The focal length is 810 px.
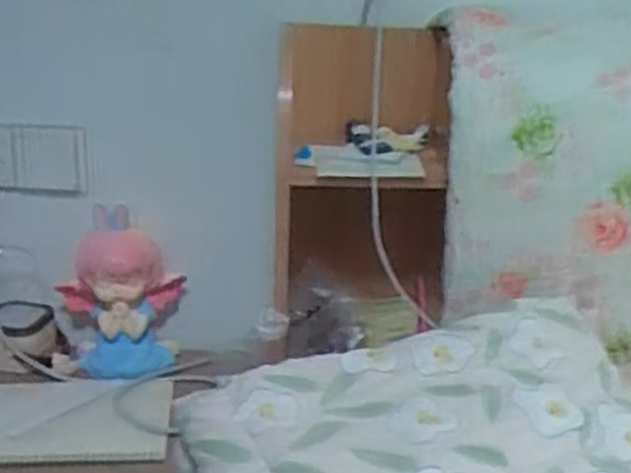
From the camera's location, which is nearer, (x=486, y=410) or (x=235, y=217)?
(x=486, y=410)

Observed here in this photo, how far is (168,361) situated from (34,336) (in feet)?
0.64

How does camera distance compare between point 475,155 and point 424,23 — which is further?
point 424,23

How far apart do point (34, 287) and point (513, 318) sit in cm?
68.1

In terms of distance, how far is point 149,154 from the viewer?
1058 mm

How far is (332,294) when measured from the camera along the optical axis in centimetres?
106.1

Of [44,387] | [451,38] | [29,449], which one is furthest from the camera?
[44,387]

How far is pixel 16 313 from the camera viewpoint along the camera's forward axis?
1186mm

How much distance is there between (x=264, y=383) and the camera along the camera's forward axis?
745 millimetres

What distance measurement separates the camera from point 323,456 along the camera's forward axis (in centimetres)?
66.8

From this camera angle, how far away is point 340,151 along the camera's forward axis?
100.1cm

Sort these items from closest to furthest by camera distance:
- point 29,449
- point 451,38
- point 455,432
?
1. point 455,432
2. point 451,38
3. point 29,449

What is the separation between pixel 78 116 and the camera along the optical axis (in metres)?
1.09

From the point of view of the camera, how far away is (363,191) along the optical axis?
0.92m

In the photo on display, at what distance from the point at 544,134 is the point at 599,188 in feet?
0.28

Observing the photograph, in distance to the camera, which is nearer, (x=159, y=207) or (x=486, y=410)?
(x=486, y=410)

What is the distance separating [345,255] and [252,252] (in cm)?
13.6

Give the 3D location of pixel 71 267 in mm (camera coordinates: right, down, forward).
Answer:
(-328, 41, 1094)

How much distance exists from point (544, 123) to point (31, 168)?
0.67m

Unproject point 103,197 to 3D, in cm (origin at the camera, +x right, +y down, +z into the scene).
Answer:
(-28.5, -5.2, 109.8)

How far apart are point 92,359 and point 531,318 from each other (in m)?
0.61

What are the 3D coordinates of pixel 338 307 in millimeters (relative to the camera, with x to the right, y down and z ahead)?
(30, 94, 1071)

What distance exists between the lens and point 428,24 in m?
1.02
